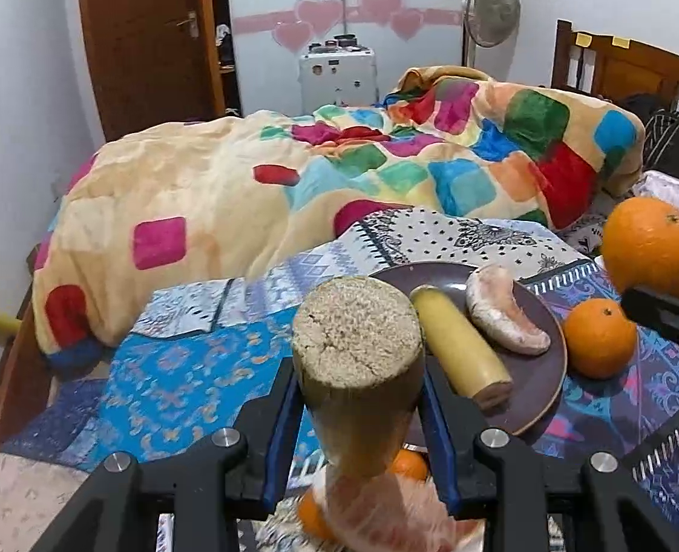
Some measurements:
real distance the point at column 213, row 163 to the point at column 300, row 108: 1.38 metres
spatial distance the point at column 425, row 25 to the point at column 371, row 227: 1.93 metres
the point at column 371, row 227 camera distance: 0.47 metres
the point at column 300, row 108 depth (from camera): 1.89 metres
the point at column 120, row 40 z distance from camera: 1.76 metres
distance between the point at column 120, row 40 and the point at column 336, row 60: 1.57 metres
